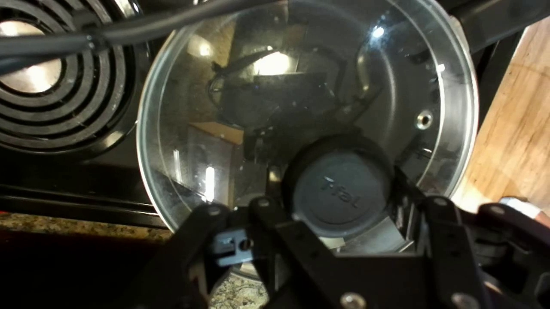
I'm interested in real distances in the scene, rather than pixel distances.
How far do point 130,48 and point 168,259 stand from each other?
0.22 meters

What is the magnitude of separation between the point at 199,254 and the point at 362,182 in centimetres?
9.1

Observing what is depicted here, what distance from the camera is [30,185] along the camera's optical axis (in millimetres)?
296

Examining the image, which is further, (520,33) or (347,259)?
(520,33)

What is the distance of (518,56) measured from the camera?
126.7 centimetres

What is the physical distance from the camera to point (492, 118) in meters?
1.36

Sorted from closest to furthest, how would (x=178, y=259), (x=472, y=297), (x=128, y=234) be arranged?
(x=472, y=297) < (x=178, y=259) < (x=128, y=234)

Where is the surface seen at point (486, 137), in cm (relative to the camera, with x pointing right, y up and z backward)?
(92.5, 7.9, -139.3)

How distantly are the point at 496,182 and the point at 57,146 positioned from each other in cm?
173.0

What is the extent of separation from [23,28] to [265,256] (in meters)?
0.26

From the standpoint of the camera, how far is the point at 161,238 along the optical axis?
385 mm

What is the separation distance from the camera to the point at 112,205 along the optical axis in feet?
1.03

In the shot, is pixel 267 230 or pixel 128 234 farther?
pixel 128 234

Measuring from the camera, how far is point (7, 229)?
36.6 cm

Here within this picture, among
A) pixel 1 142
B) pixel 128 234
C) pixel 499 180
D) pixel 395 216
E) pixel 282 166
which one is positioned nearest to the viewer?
pixel 395 216

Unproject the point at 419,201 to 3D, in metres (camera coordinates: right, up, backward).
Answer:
(0.058, -0.019, -0.129)

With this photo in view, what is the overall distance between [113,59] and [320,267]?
0.827ft

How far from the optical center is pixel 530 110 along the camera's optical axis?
1362mm

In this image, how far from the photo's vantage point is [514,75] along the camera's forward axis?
1.29 m

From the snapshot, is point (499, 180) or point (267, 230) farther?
point (499, 180)

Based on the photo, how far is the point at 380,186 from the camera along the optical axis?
15.6 cm

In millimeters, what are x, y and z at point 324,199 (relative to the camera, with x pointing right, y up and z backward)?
(24, -22, -157)

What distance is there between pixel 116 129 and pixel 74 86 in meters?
0.05
